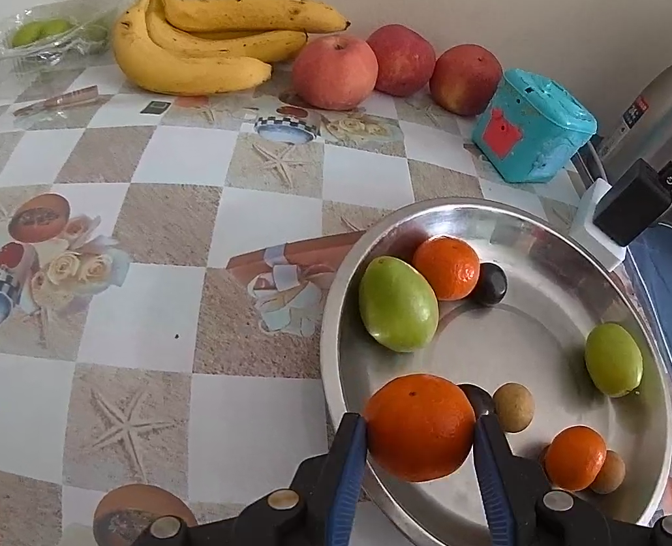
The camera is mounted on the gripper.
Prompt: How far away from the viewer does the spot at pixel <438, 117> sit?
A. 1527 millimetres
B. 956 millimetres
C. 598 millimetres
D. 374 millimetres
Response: D

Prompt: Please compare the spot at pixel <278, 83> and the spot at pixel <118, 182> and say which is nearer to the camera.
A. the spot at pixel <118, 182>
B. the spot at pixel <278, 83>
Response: A

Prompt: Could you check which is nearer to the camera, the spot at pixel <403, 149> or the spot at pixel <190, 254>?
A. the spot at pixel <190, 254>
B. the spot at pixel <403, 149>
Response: A

